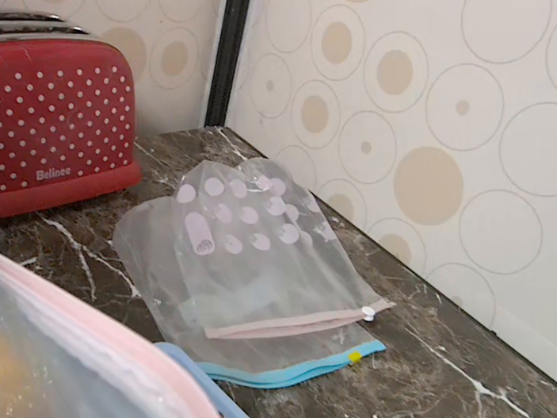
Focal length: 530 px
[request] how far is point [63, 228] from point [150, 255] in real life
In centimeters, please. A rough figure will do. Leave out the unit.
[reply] 13
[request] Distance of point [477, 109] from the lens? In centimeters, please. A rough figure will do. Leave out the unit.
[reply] 71
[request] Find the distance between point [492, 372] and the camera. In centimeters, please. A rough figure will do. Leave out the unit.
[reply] 64
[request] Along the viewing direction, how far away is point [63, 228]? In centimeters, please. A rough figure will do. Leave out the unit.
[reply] 63
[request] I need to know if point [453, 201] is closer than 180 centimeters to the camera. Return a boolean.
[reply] True
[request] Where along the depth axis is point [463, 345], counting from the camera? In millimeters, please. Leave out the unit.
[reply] 663
